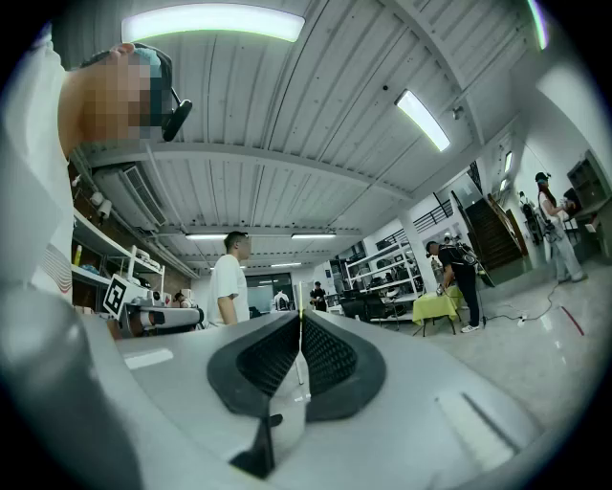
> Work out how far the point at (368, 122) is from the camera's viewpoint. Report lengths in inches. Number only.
58.4
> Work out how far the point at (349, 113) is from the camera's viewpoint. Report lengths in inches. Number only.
54.3
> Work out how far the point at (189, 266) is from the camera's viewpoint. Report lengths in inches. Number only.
187.2
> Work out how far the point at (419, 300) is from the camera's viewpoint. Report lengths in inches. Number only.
78.8
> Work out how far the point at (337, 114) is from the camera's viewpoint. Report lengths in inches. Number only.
54.6
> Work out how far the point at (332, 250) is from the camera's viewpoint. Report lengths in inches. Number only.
210.2
